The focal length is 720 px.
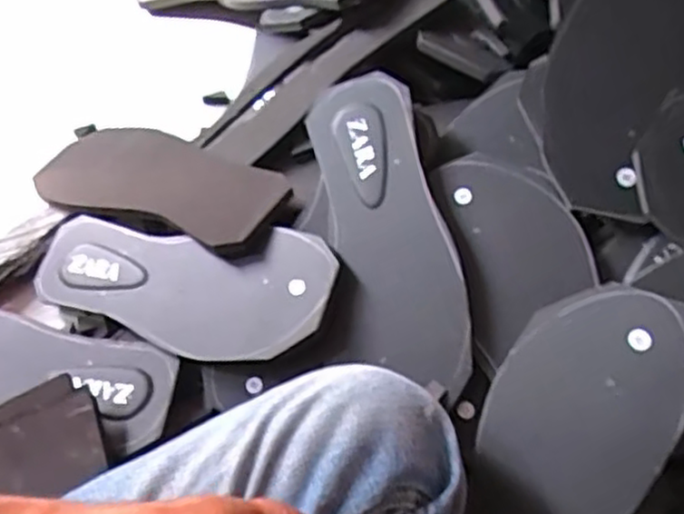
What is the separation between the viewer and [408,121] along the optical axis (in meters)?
0.50

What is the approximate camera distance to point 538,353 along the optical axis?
418mm

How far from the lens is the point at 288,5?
63.0 cm

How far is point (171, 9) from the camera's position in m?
0.74

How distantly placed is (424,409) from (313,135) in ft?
0.80

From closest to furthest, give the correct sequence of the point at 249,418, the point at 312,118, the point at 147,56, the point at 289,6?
the point at 249,418, the point at 312,118, the point at 289,6, the point at 147,56

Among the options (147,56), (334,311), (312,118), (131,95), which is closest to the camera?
(334,311)

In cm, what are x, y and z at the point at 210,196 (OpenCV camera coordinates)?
(-10.0, -4.6, 54.5)

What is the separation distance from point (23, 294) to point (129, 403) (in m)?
0.16

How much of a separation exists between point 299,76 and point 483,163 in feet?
0.62

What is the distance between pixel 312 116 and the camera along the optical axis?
0.54m

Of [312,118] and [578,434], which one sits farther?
[312,118]

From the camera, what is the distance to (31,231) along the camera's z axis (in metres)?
0.60

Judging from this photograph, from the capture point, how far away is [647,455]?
0.37 metres

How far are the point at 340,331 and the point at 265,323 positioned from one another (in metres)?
0.05

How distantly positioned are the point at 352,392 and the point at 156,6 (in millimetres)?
539

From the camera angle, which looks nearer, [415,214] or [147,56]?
[415,214]

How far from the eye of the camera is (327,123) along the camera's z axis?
525 millimetres

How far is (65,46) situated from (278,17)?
1.743 feet

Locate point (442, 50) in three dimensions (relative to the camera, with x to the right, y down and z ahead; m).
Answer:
(0.075, -0.155, 0.538)

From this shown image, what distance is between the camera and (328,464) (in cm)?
34.1

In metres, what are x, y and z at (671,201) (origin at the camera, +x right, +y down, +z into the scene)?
(0.200, -0.034, 0.435)

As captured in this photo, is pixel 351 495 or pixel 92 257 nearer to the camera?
pixel 351 495
